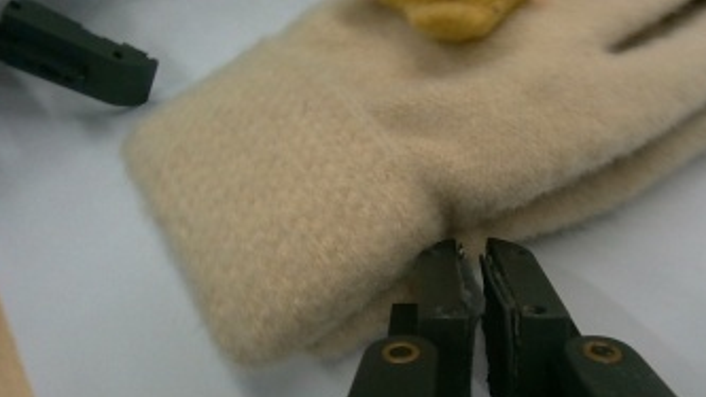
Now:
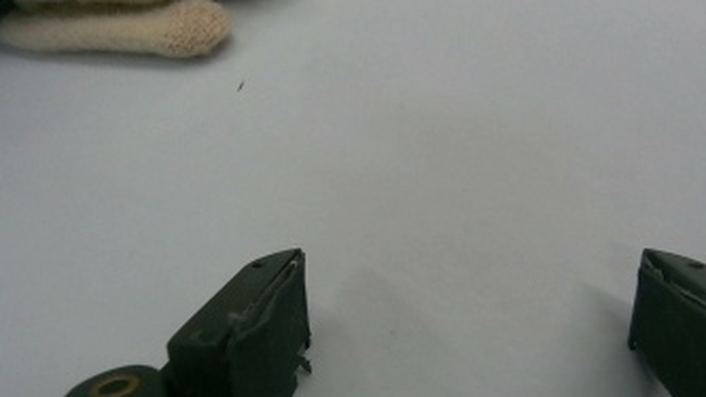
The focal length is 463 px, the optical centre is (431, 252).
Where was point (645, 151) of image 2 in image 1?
out of view
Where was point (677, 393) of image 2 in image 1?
on the gripper
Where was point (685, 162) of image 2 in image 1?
out of view
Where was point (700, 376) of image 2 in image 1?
on the gripper
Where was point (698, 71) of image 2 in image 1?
out of view
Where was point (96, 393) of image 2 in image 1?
on the gripper
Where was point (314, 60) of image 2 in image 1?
out of view
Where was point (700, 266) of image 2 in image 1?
on the gripper
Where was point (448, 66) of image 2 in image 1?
out of view
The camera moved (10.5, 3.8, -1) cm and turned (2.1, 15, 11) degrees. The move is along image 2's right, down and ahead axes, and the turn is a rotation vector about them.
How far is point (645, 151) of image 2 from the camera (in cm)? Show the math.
Match in image 1: out of view, so can't triangulate
Depth ≈ 13.3 cm
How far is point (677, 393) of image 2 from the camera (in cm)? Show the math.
Match in image 1: it moves with the camera, so can't triangulate
Depth ≈ 7.6 cm
